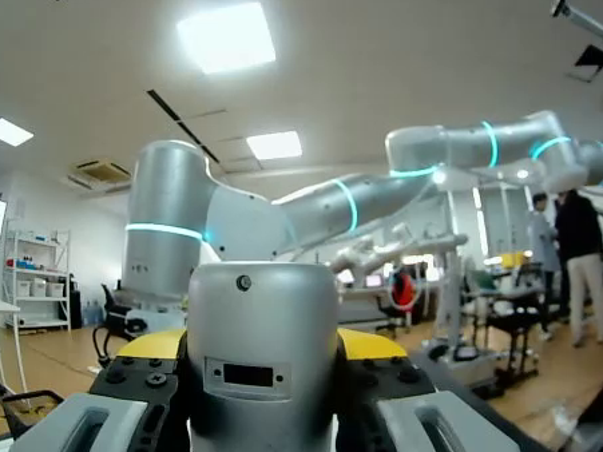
1. How much distance separates the camera from the surface at x=314, y=289? Roughly is fine. Don't use digits.
Nine centimetres
2. I'm checking: the surface at x=377, y=104 further than 440 centimetres from the camera?
Nope
3. Please estimate how far the surface at x=417, y=76 lies from the surface at x=234, y=181. Roughly is fine. Don't use digits.
Three hundred five centimetres
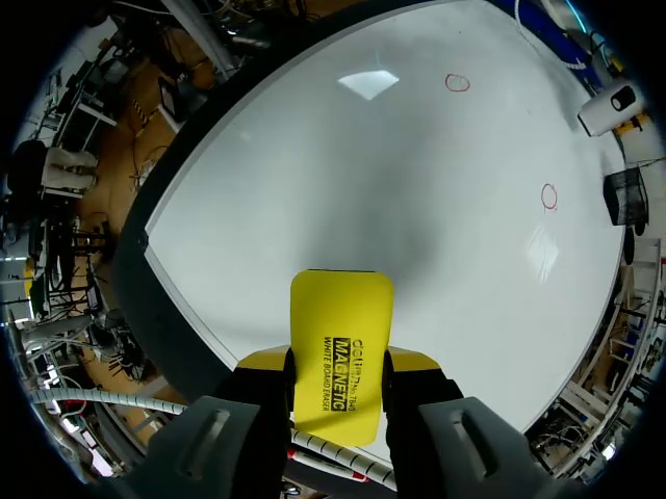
4. How much distance separates the camera from the surface at x=292, y=156? Roughly is fine. Don't use digits.
Seventeen centimetres
5. I'm checking: the surface at x=432, y=121 further than 10 centimetres from the camera?
Yep
6. Please estimate how far the surface at x=206, y=342 lies from the surface at x=292, y=156. Roughly is fine. Don't use digits.
Twenty centimetres
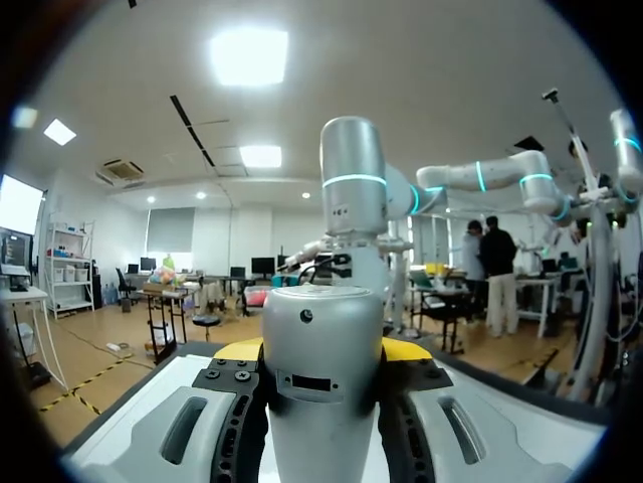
7. How much distance separates the camera from the surface at x=452, y=153? Roughly is fine. Don't use digits.
Two hundred sixty-two centimetres
8. I'm checking: the surface at x=399, y=312 further than 100 centimetres from the camera?
Yep
9. Please estimate how far the surface at x=227, y=159 lies from the surface at x=345, y=115. Roughly is fine. Don't use digits.
One hundred ninety-four centimetres
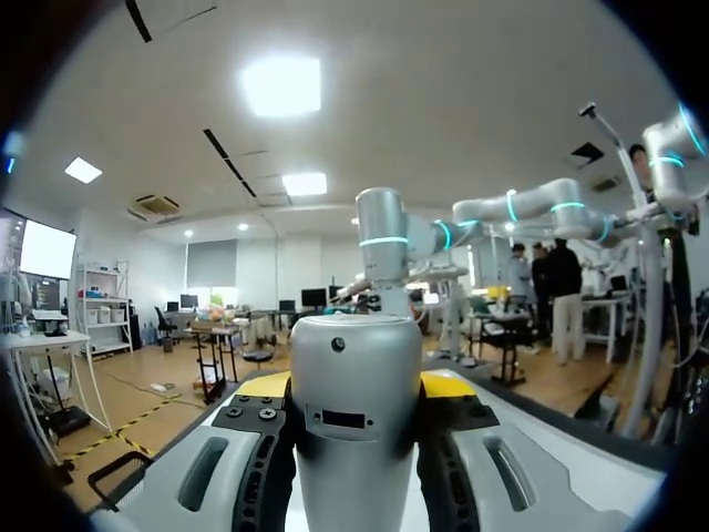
10. How much distance separates the camera from the surface at x=380, y=113? Roughly is fine. Don't use digits.
One hundred eighty-four centimetres
11. I'm checking: the surface at x=237, y=368 further than 500 centimetres from the camera?
Nope
12. Please estimate how far the surface at x=206, y=394 lies from the surface at x=287, y=177. Roughly is fine. Don't use digits.
Two hundred seventy-seven centimetres
